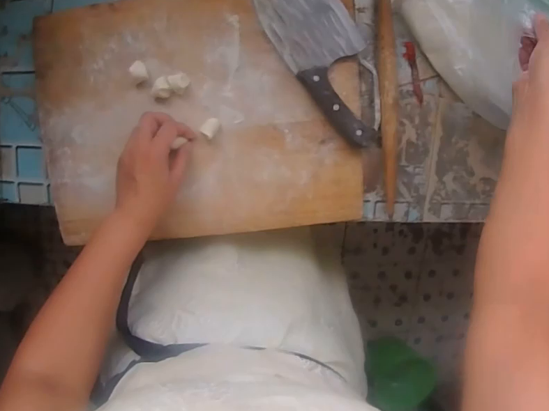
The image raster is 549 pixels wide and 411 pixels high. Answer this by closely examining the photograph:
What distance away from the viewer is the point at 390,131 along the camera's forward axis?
516 millimetres

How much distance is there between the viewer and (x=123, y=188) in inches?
17.77

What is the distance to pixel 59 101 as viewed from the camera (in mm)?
469

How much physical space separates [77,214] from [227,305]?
0.745 feet

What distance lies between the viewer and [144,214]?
0.439 metres

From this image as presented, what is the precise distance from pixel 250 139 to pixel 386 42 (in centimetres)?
20.4

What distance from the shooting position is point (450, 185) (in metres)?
0.568

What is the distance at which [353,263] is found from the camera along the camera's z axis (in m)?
1.441

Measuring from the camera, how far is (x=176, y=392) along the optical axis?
0.857ft

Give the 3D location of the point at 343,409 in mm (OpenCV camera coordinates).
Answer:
(41, 132, 252)

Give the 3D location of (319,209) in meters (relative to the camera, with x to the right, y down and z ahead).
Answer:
(0.056, 0.005, 0.534)

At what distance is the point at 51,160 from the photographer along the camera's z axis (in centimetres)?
49.3

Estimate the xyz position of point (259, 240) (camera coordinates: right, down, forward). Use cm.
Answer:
(-2.2, 5.0, 60.6)

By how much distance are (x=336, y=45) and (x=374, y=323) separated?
125.8 cm

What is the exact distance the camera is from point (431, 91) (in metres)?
0.523

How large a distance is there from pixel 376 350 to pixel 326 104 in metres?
1.297
